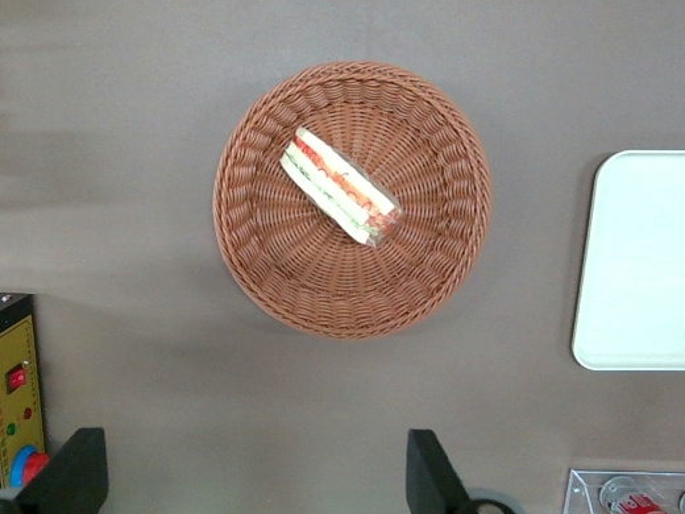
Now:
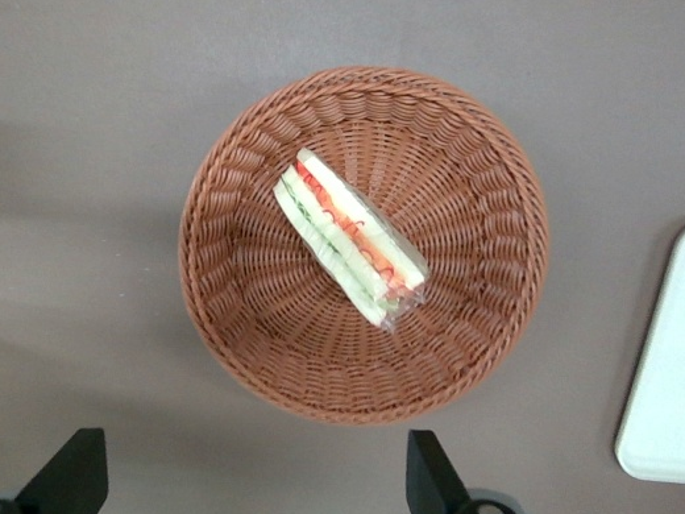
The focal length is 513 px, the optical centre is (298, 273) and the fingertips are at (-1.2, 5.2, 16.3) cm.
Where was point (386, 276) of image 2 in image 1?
[367, 208]
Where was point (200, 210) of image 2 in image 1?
[227, 180]
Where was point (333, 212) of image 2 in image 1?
[326, 169]
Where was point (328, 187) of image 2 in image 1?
[320, 152]
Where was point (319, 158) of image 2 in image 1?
[312, 133]
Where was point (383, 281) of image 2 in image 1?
[365, 211]
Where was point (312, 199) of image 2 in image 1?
[309, 163]
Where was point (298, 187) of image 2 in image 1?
[298, 156]
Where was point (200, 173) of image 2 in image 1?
[225, 151]
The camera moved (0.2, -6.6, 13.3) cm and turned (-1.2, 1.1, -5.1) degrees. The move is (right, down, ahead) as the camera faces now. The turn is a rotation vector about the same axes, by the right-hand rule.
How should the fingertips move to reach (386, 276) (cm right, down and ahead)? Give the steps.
In image 1: (367, 208)
Lens distortion: small
Without the rotation = (367, 208) rotated by (1.2, -1.1, 5.1) degrees = (363, 203)
Parallax in y = 203 − 276 = -73 px
Pixels from centre = 203 − 273 = -70 px
Depth = (focal length × move down − pixels from centre × move ahead) ÷ parallax = (513 × (-6.6) − (-70) × 13.3) ÷ (-73) = (-3385.8 − (-931)) ÷ (-73) = -2454.8 ÷ (-73) = 33.6 cm
Right of the camera = (x − centre x) × depth ÷ focal length = (386 − 298) × 33.6 ÷ 513 = 5.8 cm
Down from the camera = (y − centre y) × depth ÷ focal length = (276 − 273) × 33.6 ÷ 513 = 0.2 cm
From the fingertips = (right, down, depth) − fingertips = (5.8, 0.2, 33.6) − (-1.2, 5.2, 16.3) = (7.0, -5.0, 17.3) cm
Is that point where the fingertips would close? no
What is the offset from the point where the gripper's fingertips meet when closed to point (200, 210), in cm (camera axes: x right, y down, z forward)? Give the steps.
In image 1: (227, 180)
Lens distortion: small
Without the rotation = (227, 180) rotated by (1.2, -1.1, 5.1) degrees = (226, 162)
Parallax in y = 162 − 210 = -48 px
Pixels from centre = 162 − 273 = -111 px
Depth = (focal length × move down − pixels from centre × move ahead) ÷ parallax = (513 × (-6.6) − (-111) × 13.3) ÷ (-48) = (-3385.8 − (-1476.3)) ÷ (-48) = -1909.5 ÷ (-48) = 39.8 cm
Right of the camera = (x − centre x) × depth ÷ focal length = (200 − 298) × 39.8 ÷ 513 = -7.6 cm
Down from the camera = (y − centre y) × depth ÷ focal length = (210 − 273) × 39.8 ÷ 513 = -4.9 cm
From the fingertips = (right, down, depth) − fingertips = (-7.6, -4.9, 39.8) − (-1.2, 5.2, 16.3) = (-6.4, -10.1, 23.5) cm
Is that point where the fingertips would close? no
